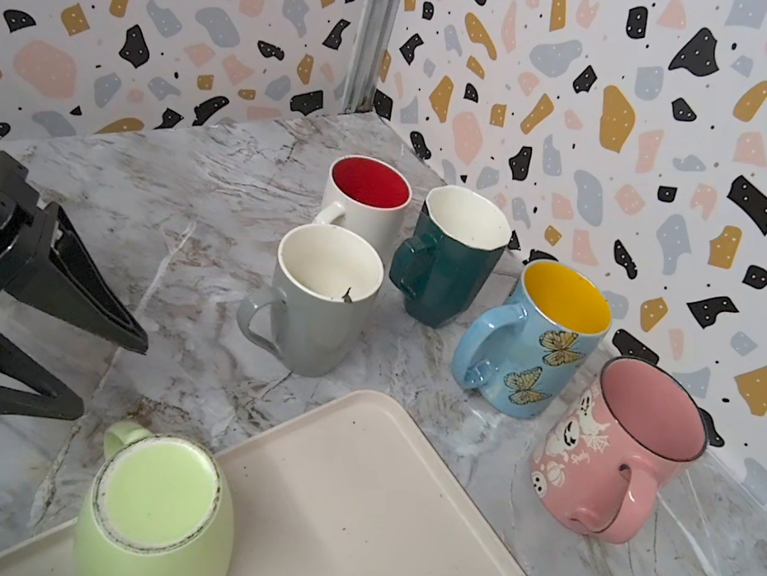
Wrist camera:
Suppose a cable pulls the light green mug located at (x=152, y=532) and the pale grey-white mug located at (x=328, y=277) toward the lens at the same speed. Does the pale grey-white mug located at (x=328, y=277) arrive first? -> no
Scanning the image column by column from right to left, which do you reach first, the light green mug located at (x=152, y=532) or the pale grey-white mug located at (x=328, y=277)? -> the pale grey-white mug
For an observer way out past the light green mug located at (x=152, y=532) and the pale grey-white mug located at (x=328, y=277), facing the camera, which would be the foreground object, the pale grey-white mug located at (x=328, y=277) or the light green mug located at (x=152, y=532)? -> the pale grey-white mug
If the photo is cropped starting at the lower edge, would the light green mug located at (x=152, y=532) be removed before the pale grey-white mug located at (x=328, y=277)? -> yes
